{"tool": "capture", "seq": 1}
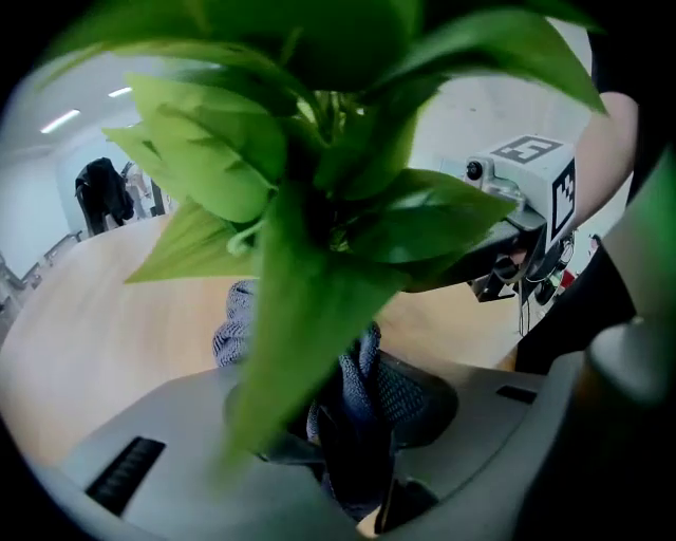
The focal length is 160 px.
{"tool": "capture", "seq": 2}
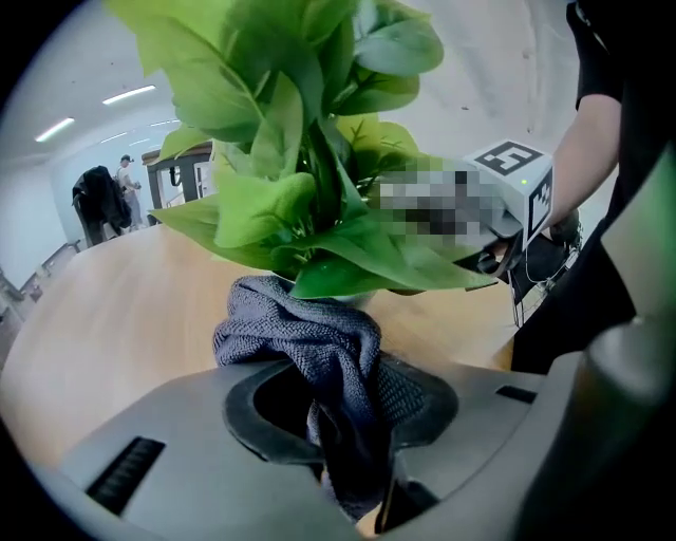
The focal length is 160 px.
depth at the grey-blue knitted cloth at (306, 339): 3.5 inches
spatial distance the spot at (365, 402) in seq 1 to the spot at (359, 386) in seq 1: 0.4 inches
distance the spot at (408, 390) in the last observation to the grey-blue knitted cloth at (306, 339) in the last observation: 2.4 inches
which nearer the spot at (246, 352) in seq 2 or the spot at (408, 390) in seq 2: the spot at (408, 390) in seq 2
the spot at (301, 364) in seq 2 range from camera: 3.3 inches
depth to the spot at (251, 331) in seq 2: 3.5 inches
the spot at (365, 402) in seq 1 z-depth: 3.0 inches
